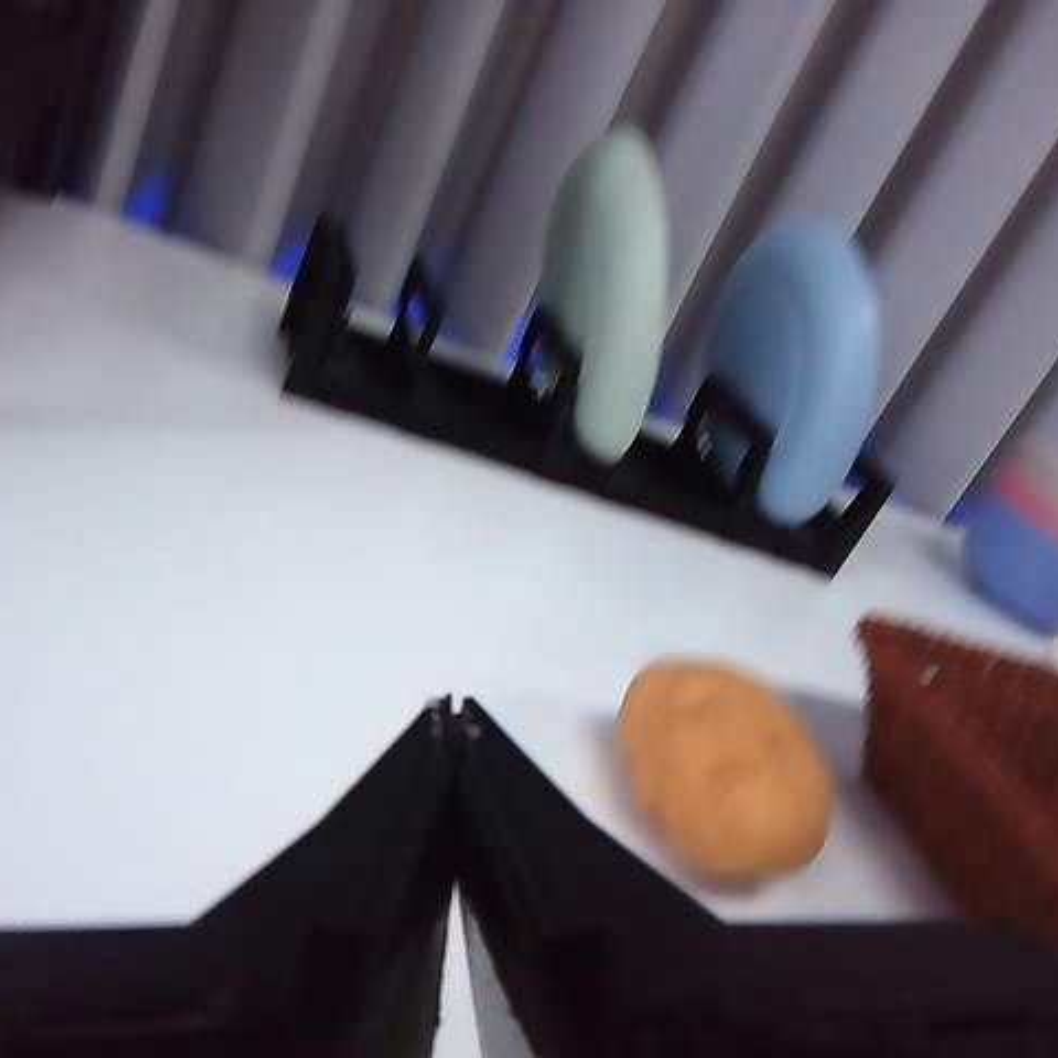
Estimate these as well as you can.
- Could you tell me the width of the potato at (726, 768) in inches? Number only.
= 3.5
